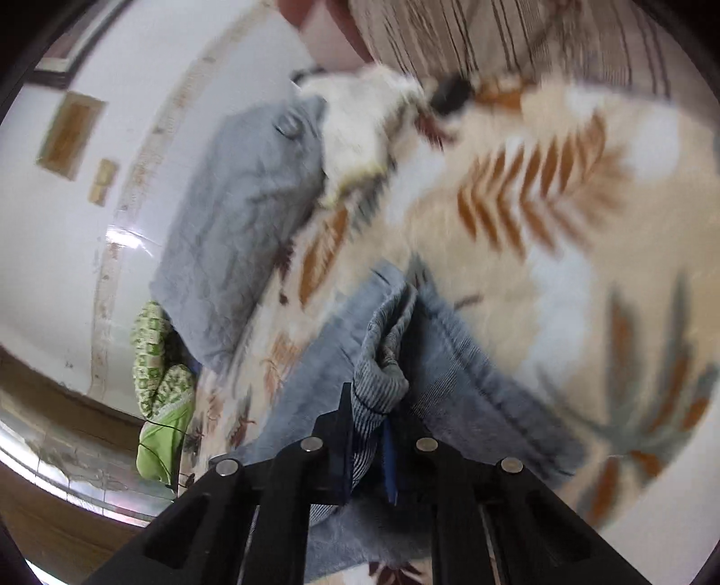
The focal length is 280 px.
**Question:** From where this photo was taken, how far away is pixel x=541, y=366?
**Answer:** 12.4 cm

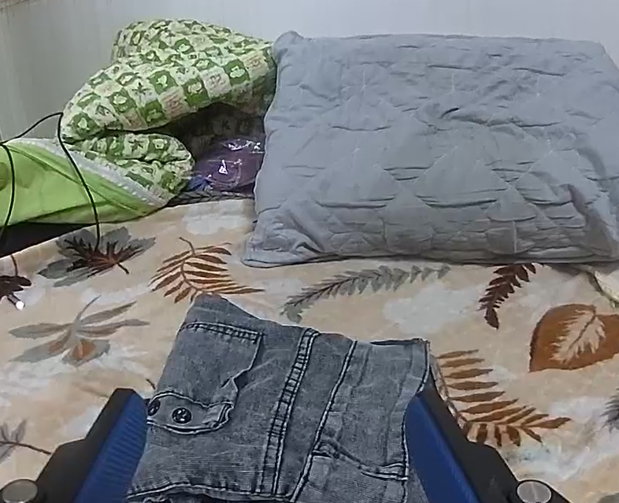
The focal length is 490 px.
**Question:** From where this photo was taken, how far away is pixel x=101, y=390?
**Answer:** 41.8 cm

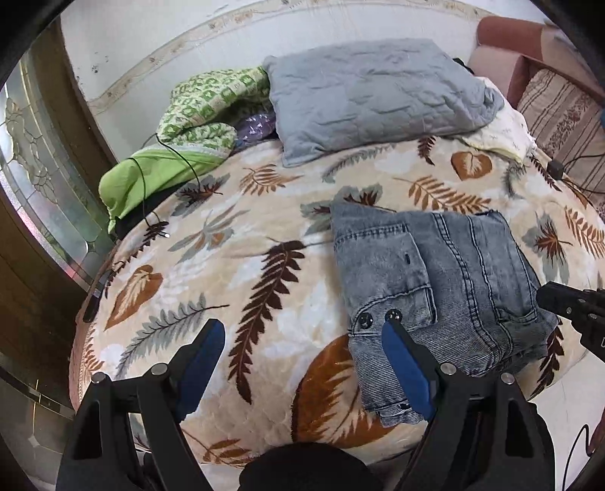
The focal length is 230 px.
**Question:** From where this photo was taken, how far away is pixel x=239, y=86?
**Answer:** 50.6 cm

